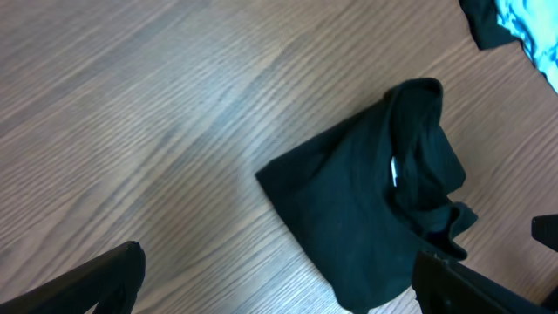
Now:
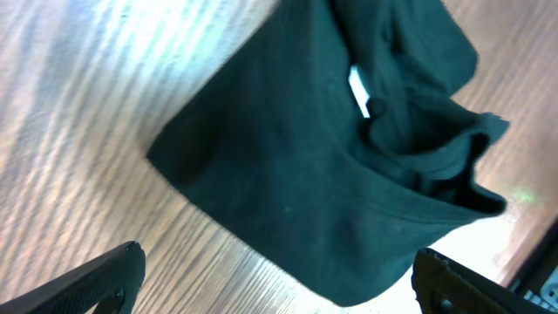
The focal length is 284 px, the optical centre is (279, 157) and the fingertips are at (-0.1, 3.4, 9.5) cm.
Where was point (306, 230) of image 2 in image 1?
[348, 240]
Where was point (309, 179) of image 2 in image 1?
[358, 209]
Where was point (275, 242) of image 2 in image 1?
[325, 246]
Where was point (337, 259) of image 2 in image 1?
[360, 270]
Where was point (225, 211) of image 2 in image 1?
[302, 216]
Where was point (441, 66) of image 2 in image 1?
[442, 174]
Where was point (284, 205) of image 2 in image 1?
[339, 221]
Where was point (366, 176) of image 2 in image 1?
[389, 216]
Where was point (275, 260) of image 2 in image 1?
[318, 261]
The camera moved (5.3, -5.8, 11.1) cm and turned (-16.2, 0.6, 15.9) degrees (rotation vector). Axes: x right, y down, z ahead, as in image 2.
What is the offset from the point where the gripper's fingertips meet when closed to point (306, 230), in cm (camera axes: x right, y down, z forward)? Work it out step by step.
Same point in image 1: (348, 240)
Lens distortion: small
With the camera's turn undone = (348, 240) rotated by (16.2, -0.6, -15.9) degrees = (351, 138)
Disparity in y = 138 - 230 = -92 px
Pixels from centre = 138 - 157 = -19 px
Depth = (focal length * move down - pixels from centre * move ahead) / disparity = (284 * (-5.8) - (-19) * 11.1) / (-92) = (-1647.2 - (-210.9)) / (-92) = -1436.3 / (-92) = 15.6 cm
Right of the camera = (x - centre x) * depth / focal length = (306 - 279) * 15.6 / 284 = 1.5 cm
Down from the camera = (y - centre y) * depth / focal length = (230 - 157) * 15.6 / 284 = 4.0 cm
Offset = (right, down, depth) - fingertips = (1.5, 4.0, 15.6) - (-0.1, 3.4, 9.5) = (1.6, 0.6, 6.1) cm
If I closed now, would that point be between the fingertips? no
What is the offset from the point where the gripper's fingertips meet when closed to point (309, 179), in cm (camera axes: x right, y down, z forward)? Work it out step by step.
Same point in image 1: (358, 209)
Lens distortion: small
With the camera's turn undone = (358, 209) rotated by (16.2, -0.6, -15.9) degrees = (355, 106)
Disparity in y = 106 - 179 = -73 px
Pixels from centre = 106 - 157 = -51 px
Depth = (focal length * move down - pixels from centre * move ahead) / disparity = (284 * (-5.8) - (-51) * 11.1) / (-73) = (-1647.2 - (-566.1)) / (-73) = -1081.1 / (-73) = 14.8 cm
Right of the camera = (x - centre x) * depth / focal length = (309 - 279) * 14.8 / 284 = 1.6 cm
Down from the camera = (y - centre y) * depth / focal length = (179 - 157) * 14.8 / 284 = 1.1 cm
Offset = (right, down, depth) - fingertips = (1.6, 1.1, 14.8) - (-0.1, 3.4, 9.5) = (1.7, -2.3, 5.3) cm
If I closed now, would that point be between the fingertips? no
